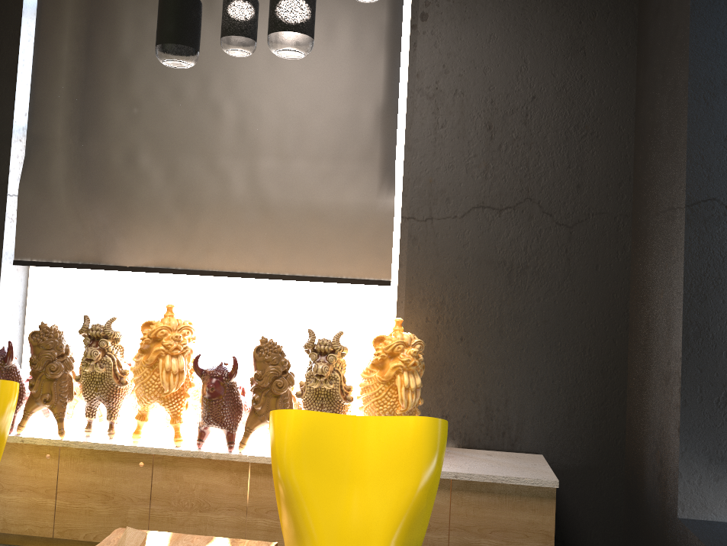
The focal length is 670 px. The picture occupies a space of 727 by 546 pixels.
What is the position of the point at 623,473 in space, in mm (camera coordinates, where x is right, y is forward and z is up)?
(1267, 3381, -974)

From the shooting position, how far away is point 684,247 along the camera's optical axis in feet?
8.80

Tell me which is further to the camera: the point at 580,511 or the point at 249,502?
the point at 580,511

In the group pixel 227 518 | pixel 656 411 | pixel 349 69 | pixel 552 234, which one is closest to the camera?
pixel 656 411

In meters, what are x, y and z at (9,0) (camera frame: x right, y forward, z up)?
(-2.09, 3.86, 1.60)

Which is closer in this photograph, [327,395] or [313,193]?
[327,395]

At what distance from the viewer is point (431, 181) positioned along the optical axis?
3.44 m

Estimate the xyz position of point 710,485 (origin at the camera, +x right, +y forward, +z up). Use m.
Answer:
(1.34, 2.69, -0.82)

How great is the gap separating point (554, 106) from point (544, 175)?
14.0 inches

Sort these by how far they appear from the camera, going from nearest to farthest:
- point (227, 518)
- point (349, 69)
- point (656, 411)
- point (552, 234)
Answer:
point (656, 411)
point (227, 518)
point (552, 234)
point (349, 69)

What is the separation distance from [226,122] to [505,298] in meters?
1.81

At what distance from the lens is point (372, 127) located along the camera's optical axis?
12.1ft

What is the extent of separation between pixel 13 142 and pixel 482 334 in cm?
289

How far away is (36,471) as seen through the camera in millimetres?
3228

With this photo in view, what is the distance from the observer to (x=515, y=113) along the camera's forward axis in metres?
3.40

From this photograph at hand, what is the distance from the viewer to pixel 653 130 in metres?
3.08

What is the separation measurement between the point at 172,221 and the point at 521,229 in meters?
1.91

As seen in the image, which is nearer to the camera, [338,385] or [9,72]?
[338,385]

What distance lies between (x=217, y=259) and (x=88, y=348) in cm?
89

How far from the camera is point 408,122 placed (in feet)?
12.0

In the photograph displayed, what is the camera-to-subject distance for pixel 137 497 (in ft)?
10.5

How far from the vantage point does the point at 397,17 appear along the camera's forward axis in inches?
145

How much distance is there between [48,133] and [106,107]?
0.39 meters
